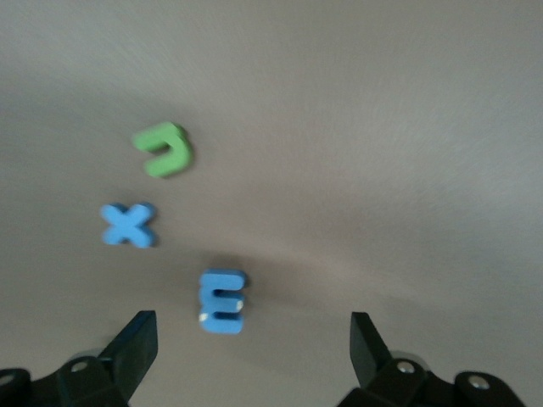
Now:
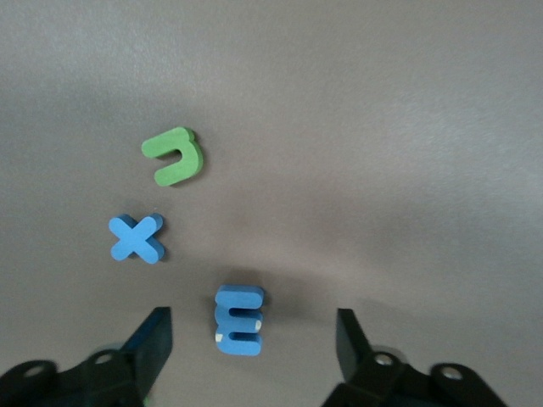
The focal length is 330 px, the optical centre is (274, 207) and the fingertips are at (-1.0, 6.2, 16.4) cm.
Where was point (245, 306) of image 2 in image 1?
[227, 288]
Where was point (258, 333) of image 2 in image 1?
[239, 313]
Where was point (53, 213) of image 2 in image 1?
[47, 200]
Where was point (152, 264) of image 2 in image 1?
[142, 249]
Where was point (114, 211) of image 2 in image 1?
[105, 199]
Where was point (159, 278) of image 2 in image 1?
[148, 262]
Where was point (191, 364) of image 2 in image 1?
[175, 342]
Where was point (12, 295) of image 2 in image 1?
[7, 278]
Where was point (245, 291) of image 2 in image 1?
[227, 274]
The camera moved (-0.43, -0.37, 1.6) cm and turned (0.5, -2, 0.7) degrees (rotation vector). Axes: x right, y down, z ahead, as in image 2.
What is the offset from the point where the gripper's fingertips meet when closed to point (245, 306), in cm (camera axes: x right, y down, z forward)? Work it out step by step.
In image 1: (227, 288)
Lens distortion: small
Corrected for the turn = (227, 288) rotated by (-0.5, 2, -0.7) degrees = (240, 291)
Shift in y = 291 - 306 = -15 px
Pixels from centre = 291 - 207 = 84 px
Depth = (focal length * move down - pixels from centre * move ahead) / shift = (330 * (-0.37) - 84 * 1.6) / (-15) = (-122.1 - 134.4) / (-15) = -256.5 / (-15) = 17.1 cm
Right of the camera = (x - centre x) * depth / focal length = (245 - 274) * 17.1 / 330 = -1.5 cm
Down from the camera = (y - centre y) * depth / focal length = (306 - 207) * 17.1 / 330 = 5.1 cm
From the fingertips = (right, down, depth) - fingertips = (-1.5, 5.1, 17.1) - (-1.0, 6.2, 16.4) = (-0.5, -1.1, 0.7) cm
If I closed now, would that point be between the fingertips? maybe
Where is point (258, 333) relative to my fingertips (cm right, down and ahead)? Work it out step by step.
In image 1: (239, 313)
Lens distortion: small
Corrected for the turn = (239, 313) rotated by (-0.5, 2, -0.7) degrees = (252, 316)
Shift in y = 316 - 333 = -17 px
Pixels from centre = 316 - 207 = 109 px
Depth = (focal length * move down - pixels from centre * move ahead) / shift = (330 * (-0.37) - 109 * 1.6) / (-17) = (-122.1 - 174.4) / (-17) = -296.5 / (-17) = 17.4 cm
Right of the camera = (x - centre x) * depth / focal length = (258 - 274) * 17.4 / 330 = -0.8 cm
Down from the camera = (y - centre y) * depth / focal length = (333 - 207) * 17.4 / 330 = 6.6 cm
From the fingertips = (right, down, depth) - fingertips = (-0.8, 6.6, 17.4) - (-1.0, 6.2, 16.4) = (0.2, 0.4, 1.0) cm
If I closed now, would that point be between the fingertips? maybe
